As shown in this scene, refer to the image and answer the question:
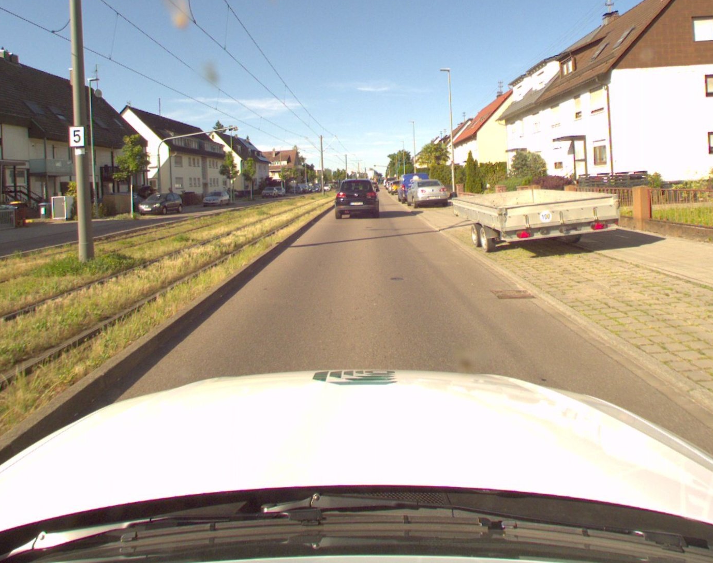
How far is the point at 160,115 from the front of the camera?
63.2m

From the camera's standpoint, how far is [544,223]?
8831 mm

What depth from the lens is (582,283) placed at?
23.5ft

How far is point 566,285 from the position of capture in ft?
23.3

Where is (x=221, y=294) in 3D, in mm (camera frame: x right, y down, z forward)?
(-1864, 151, 7051)

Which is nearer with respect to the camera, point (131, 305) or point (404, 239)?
point (131, 305)

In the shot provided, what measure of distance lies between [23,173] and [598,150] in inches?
1412

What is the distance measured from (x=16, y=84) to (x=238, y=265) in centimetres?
3797

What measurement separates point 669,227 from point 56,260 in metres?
12.9

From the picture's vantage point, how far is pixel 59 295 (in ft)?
24.4

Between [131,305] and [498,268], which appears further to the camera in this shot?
[498,268]

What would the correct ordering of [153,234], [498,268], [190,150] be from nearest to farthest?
[498,268] → [153,234] → [190,150]

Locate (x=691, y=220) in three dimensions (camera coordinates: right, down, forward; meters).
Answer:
(7.50, -1.37, 11.33)

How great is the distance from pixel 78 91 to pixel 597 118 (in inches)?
1726

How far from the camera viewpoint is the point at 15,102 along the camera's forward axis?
32.6 metres

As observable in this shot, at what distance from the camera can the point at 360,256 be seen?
10257 millimetres

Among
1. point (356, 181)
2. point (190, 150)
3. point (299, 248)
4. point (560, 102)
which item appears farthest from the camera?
point (190, 150)

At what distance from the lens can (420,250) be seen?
11.0m

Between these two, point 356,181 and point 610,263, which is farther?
point 356,181

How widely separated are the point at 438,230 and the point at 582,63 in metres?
20.4

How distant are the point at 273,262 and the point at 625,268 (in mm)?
6050

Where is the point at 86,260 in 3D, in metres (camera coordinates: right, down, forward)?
(-5.02, -0.40, 9.35)

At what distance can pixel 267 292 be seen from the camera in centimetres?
714
